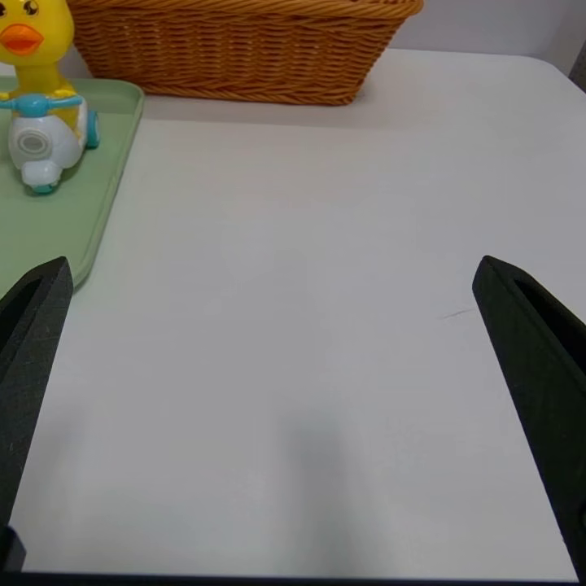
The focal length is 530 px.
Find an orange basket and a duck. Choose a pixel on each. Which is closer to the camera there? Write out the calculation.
Orange basket: pixel (288, 51), depth ≈ 40.5 cm
Duck: pixel (24, 25), depth ≈ 28.0 cm
Compare the depths: 28.0 < 40.5
Closer to the camera: duck
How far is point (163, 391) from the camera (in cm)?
22.8
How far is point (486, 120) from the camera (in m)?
0.439
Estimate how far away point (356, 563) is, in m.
0.178
